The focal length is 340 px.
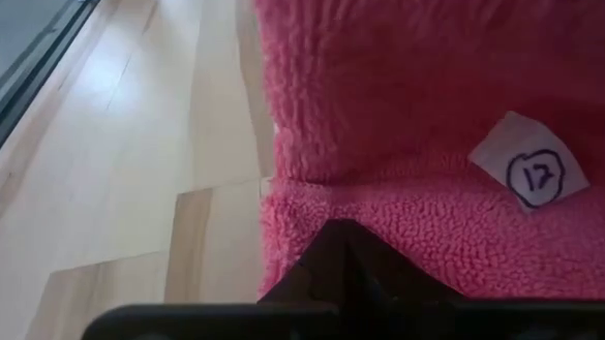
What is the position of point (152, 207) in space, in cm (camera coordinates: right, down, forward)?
(-5.6, 1.4, 12.6)

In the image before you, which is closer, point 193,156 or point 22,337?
point 22,337

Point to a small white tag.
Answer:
(530,159)

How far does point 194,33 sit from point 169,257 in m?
0.158

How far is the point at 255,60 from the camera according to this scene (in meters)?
0.186

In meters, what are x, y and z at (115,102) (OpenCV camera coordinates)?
(-0.097, -0.035, 0.175)

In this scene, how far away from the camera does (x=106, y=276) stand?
110mm

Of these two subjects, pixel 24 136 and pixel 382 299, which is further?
pixel 24 136

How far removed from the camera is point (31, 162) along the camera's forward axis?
0.151m

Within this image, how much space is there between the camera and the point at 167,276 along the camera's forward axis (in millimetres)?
107

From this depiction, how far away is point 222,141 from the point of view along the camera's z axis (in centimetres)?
14.6

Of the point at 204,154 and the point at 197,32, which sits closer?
the point at 204,154

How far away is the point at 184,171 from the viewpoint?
0.137m

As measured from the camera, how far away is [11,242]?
12.3 centimetres

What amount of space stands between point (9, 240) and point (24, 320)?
3.6cm

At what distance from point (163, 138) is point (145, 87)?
0.048 metres

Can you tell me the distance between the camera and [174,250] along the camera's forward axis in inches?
4.46

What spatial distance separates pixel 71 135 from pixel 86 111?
18 mm
